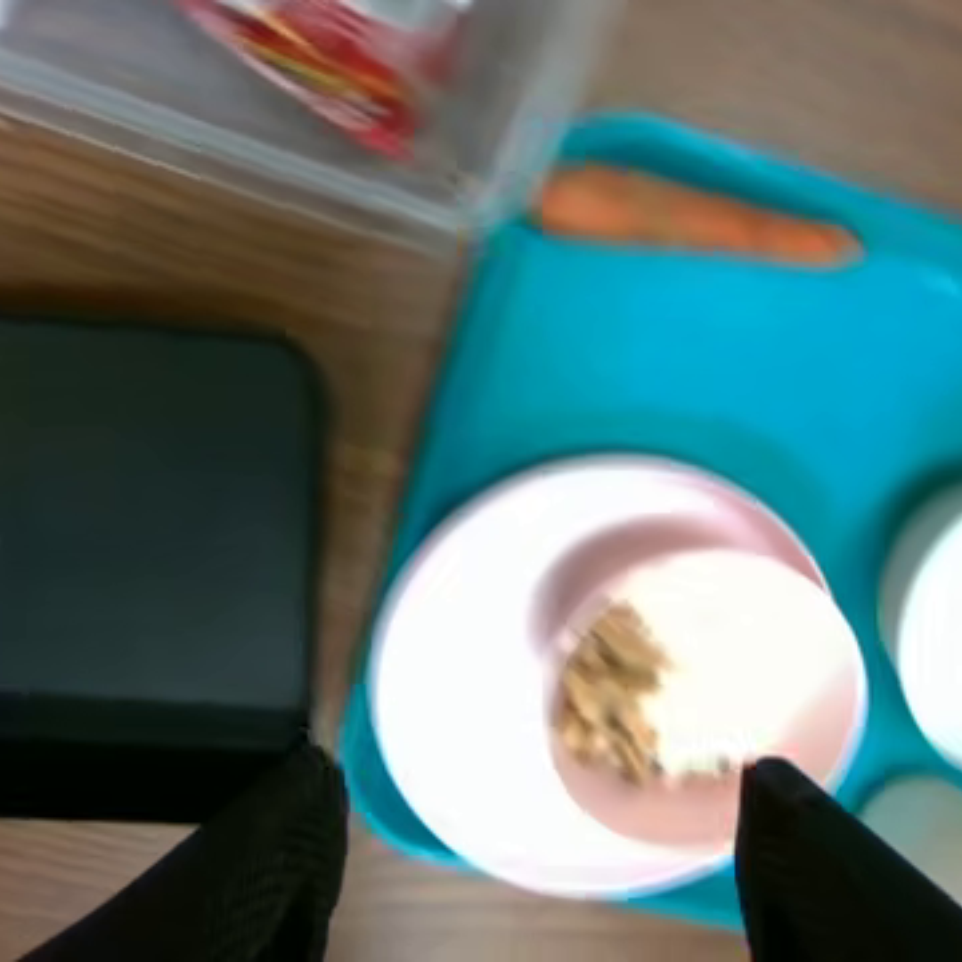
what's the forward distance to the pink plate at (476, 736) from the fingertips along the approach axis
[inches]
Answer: 7.9 inches.
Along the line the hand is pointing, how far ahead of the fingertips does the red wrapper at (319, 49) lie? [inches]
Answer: 9.3 inches.
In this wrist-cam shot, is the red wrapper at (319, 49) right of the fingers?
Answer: No.
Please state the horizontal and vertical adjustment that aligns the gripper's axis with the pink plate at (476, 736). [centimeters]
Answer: Left: 2.7 centimeters; down: 17.5 centimeters.
